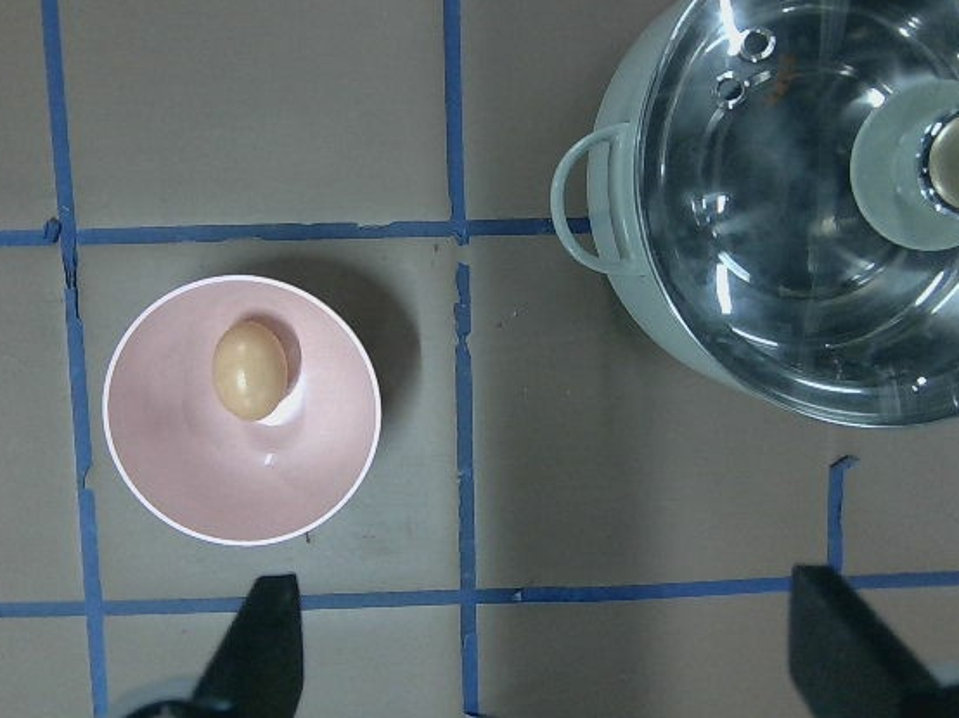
**Verify: TCP axis passes within 5 centimetres of the pot at pixel [610, 166]. (Y/N)**
N

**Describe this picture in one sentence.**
A bowl with an egg in it and a pot with a glass lid sit on a surface marked with lines of tape.

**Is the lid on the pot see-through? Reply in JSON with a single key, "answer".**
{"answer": "yes"}

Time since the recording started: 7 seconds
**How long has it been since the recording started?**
It has been 7 seconds since the recording started.

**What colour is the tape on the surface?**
Blue

**How far from the tips of my gripper is the egg at pixel [248, 371] in cm?**
It measures 33.2 centimetres.

**Measure how far the bowl at pixel [265, 485] is from the gripper's fingertips. Answer in cm.**
Something like 34.6 centimetres.

**Identify whether the lid at pixel [785, 236] is left or right of the gripper in the image.**
Right.

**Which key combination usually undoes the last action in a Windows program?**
Ctrl+Z

